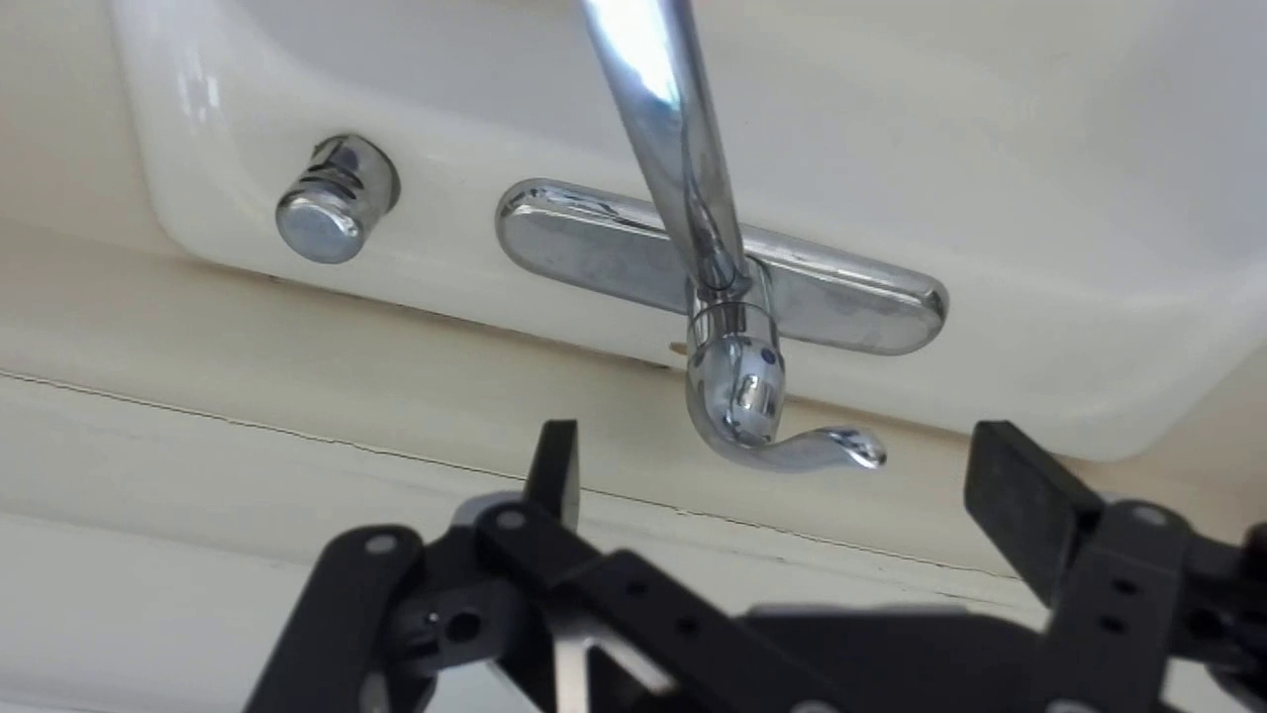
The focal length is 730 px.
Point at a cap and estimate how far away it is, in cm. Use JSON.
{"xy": [338, 203], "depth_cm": 34.0}
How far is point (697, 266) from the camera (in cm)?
32.3
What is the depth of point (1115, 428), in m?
0.49
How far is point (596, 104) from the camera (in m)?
0.40
